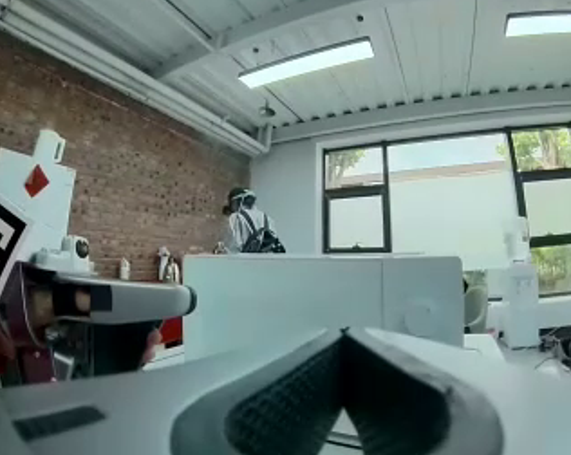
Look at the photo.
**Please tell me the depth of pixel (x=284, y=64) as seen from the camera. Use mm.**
The camera is 1929 mm from pixel (x=284, y=64).

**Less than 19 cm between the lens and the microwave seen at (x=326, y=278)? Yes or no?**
No.

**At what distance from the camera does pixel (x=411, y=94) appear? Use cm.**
About 270.3 cm from the camera.

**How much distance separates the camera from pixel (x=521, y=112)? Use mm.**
The depth is 2333 mm.

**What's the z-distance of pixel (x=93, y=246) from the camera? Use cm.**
232.4 cm.

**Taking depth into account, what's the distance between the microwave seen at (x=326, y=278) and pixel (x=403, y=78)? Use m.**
Roughly 2.908 m in a straight line.

